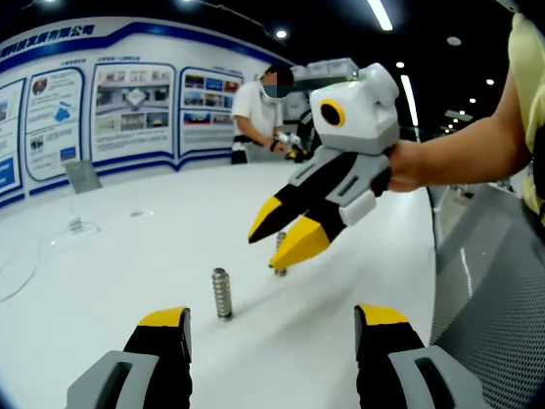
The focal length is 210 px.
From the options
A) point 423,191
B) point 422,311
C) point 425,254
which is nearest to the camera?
point 422,311

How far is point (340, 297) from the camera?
0.216 metres

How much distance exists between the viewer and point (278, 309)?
0.199 meters

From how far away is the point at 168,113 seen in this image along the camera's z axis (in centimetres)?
192.0

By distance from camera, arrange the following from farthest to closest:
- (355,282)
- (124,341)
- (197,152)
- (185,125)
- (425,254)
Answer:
(197,152), (185,125), (425,254), (355,282), (124,341)

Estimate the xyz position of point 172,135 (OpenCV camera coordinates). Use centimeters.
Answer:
(-110.7, -78.0, 203.6)

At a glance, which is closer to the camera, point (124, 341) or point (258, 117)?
point (124, 341)

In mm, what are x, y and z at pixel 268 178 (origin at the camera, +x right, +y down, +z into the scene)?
(-17, -114, 906)

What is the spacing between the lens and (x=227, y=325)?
174mm

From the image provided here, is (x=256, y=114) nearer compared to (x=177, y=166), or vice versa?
(x=256, y=114)

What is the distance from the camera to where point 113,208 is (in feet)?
1.558

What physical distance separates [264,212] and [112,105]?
2.207m

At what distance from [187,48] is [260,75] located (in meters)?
1.241

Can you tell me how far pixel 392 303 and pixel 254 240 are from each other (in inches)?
7.14

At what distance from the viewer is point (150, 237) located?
1.103 feet

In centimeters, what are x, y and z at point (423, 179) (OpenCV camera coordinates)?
(16.7, -2.9, 18.5)

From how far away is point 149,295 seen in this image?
19.8 centimetres

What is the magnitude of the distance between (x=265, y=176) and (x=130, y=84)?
1853mm

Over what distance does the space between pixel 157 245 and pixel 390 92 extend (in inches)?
15.18

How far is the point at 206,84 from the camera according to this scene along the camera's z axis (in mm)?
2151

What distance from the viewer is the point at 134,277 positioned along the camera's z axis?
0.223 meters

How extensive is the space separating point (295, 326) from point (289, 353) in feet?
0.112

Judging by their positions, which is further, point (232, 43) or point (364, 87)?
point (232, 43)
